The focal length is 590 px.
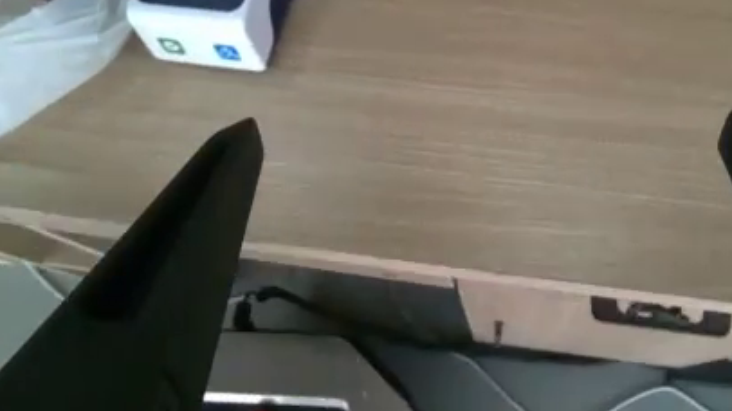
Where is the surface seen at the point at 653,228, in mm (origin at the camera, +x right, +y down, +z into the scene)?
(193, 16, 377)

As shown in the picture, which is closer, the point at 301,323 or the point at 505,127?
the point at 505,127

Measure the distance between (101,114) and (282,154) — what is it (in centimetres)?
14.9

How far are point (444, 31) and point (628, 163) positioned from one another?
0.557 feet

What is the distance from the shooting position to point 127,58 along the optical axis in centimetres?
48.8

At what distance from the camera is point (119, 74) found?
0.483m

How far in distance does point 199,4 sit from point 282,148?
0.392ft

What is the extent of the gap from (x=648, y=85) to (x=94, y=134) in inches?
16.33

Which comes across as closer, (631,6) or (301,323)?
(631,6)

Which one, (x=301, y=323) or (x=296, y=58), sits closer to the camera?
(x=296, y=58)

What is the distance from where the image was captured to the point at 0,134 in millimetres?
478

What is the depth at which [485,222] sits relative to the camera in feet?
1.297

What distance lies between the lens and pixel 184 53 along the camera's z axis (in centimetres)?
46.7

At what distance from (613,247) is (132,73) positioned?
1.264 feet

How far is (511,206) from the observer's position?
39.6cm

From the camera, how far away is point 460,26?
444 millimetres

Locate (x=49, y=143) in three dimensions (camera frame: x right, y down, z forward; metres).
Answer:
(-0.235, -0.048, 0.472)

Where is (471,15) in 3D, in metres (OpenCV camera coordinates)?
(0.082, -0.149, 0.445)

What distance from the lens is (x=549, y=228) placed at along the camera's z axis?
38.7cm

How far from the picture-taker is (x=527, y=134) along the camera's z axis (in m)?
0.409
